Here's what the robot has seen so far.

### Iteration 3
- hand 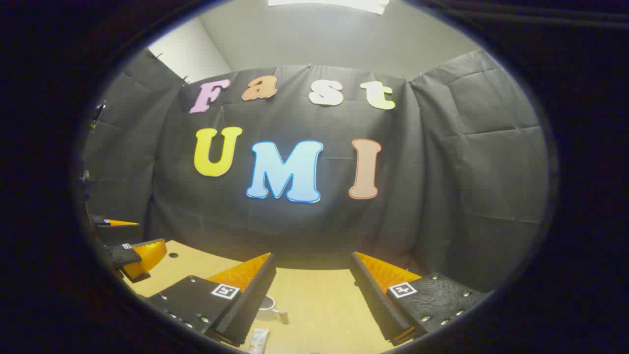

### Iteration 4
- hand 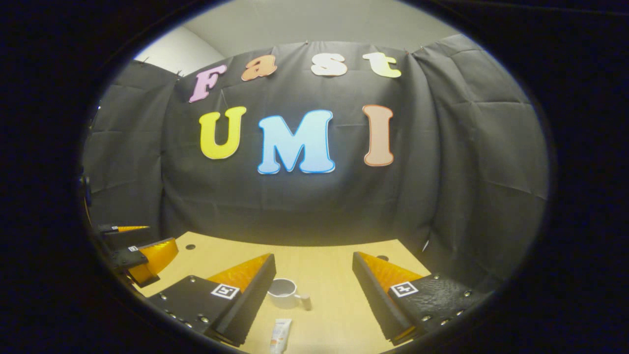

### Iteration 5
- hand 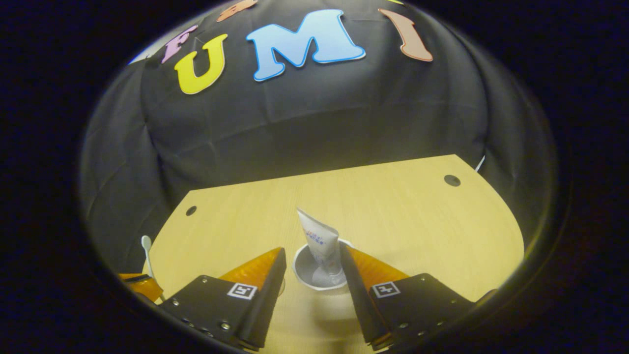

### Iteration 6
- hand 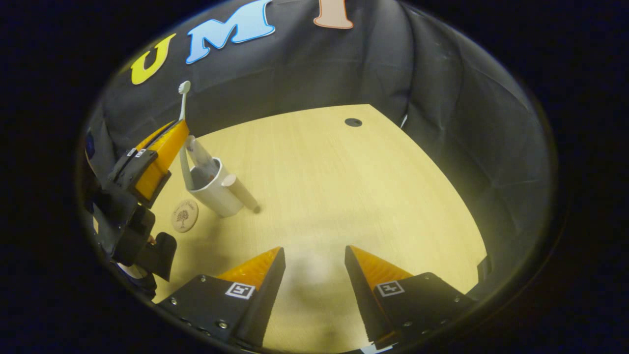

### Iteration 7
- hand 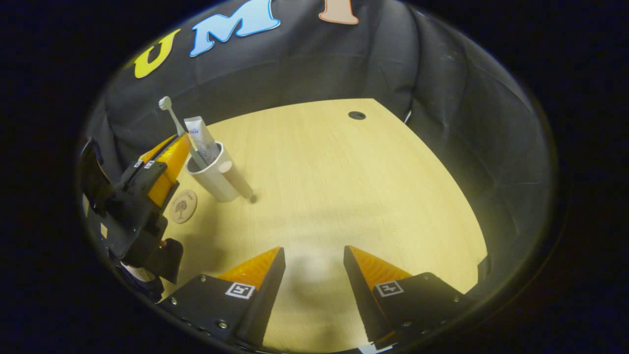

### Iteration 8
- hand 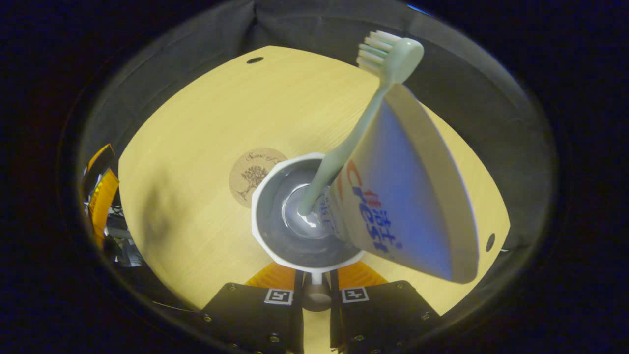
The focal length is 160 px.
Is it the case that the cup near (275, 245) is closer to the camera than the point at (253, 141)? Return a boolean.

True

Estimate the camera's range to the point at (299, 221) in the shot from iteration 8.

It's roughly 0.151 m from the lens.

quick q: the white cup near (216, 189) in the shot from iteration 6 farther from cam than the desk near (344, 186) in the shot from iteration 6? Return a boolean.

False

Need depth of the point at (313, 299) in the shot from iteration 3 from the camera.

The point at (313, 299) in the shot from iteration 3 sits about 0.394 m away.

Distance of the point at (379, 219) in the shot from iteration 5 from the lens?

0.285 m, roughly.

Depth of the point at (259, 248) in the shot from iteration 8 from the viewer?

0.190 m or so.

